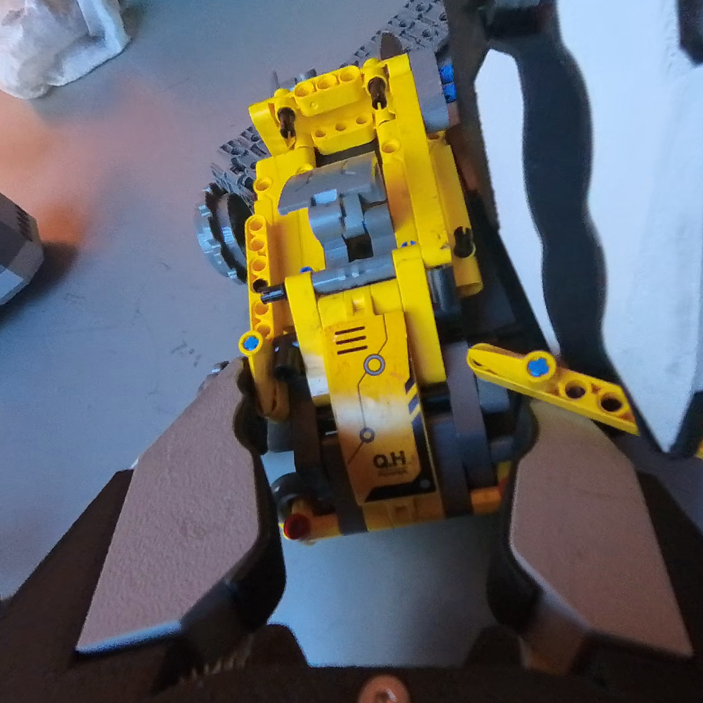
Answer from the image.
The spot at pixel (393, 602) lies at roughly 13.1 centimeters from the camera.
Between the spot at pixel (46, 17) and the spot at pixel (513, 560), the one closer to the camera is the spot at pixel (513, 560).
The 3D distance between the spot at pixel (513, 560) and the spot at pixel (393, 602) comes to 8.4 centimeters.
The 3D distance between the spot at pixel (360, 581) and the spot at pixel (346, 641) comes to 1.9 centimeters.
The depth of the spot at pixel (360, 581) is 13.8 centimeters.
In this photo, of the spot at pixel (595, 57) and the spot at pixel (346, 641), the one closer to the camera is the spot at pixel (595, 57).
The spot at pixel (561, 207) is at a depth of 10.4 centimeters.
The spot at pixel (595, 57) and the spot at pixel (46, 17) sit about 36.5 centimeters from each other.
